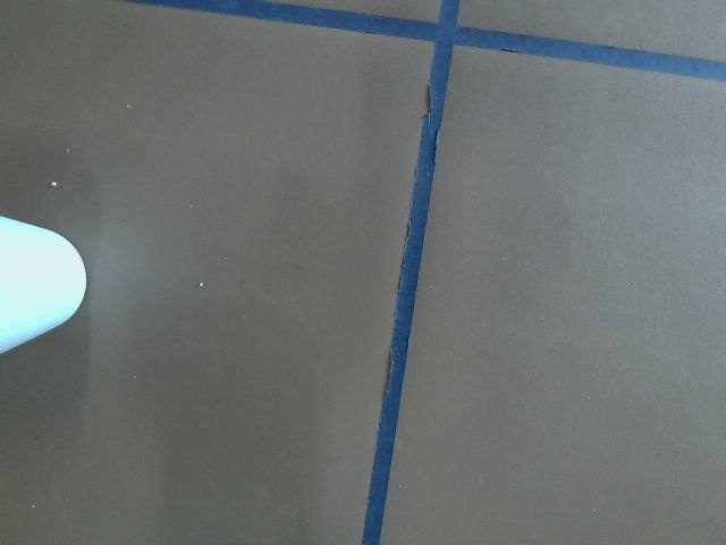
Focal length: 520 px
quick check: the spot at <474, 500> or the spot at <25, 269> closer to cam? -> the spot at <25, 269>
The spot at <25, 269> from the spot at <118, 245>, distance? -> 6.7 centimeters
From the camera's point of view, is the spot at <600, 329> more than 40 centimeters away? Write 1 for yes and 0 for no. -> 0
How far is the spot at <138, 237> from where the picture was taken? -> 29.6 centimeters
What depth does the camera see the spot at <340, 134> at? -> 29.1 centimeters
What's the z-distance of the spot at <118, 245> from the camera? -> 29.7 centimeters
